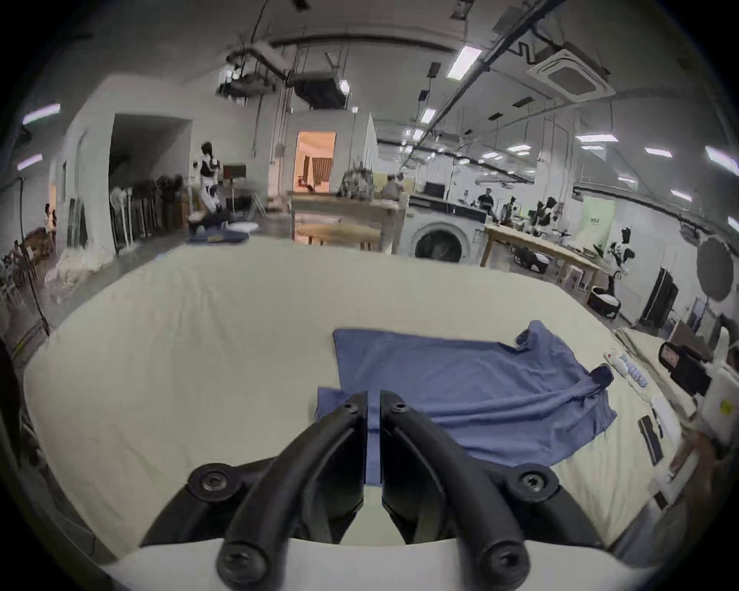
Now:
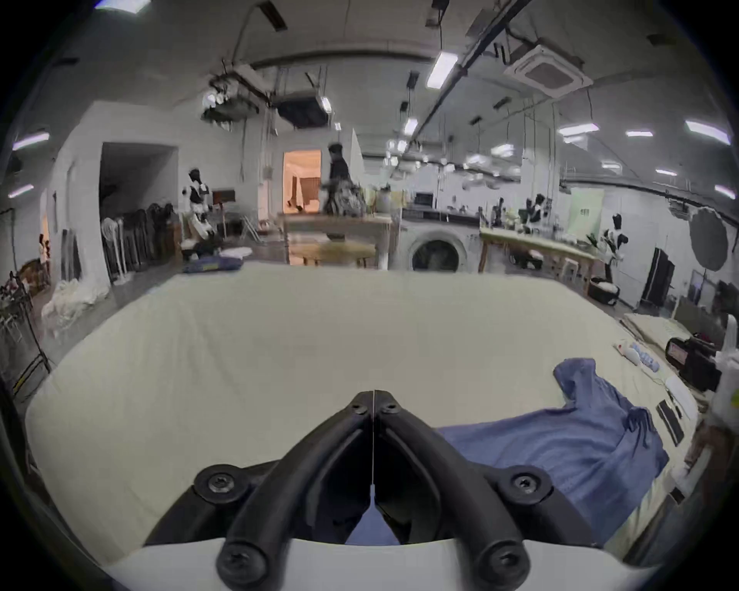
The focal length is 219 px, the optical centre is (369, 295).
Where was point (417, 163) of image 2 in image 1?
[432, 153]
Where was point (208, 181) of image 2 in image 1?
[220, 155]
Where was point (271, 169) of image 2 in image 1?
[284, 148]
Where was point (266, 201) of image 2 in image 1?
[276, 178]
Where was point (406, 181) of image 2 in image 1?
[419, 171]
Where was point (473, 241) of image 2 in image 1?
[478, 236]
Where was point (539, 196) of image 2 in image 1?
[551, 200]
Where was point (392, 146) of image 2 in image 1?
[408, 134]
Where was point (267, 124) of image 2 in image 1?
[283, 103]
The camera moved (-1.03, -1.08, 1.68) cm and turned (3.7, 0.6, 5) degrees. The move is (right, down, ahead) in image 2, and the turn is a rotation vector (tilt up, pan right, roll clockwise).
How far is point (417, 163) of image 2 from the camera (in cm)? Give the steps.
Same point in image 1: (432, 153)
Lens distortion: too large to triangulate
Estimated depth ≈ 717.5 cm
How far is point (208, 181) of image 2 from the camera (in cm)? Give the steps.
Same point in image 1: (220, 155)
Lens distortion: too large to triangulate
Estimated depth ≈ 381.5 cm
